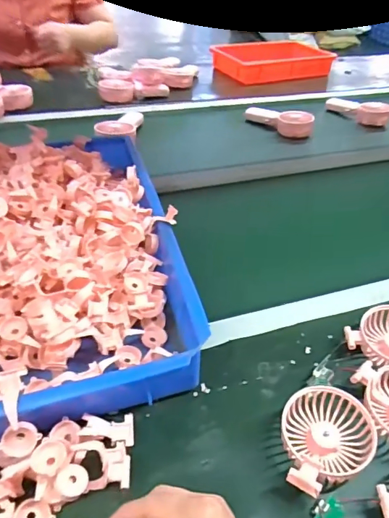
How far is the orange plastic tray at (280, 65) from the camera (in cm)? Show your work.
Edge pixels: (212, 65), (336, 57)
Actual size ≈ 40.7 cm
Apparent size = √((336 − 212)² + (65 − 57)²) = 124 px
Focal length ≈ 430 px
Distance from the camera = focal length × actual size / apparent size = 430 × 40.7 / 124 = 141.1 cm
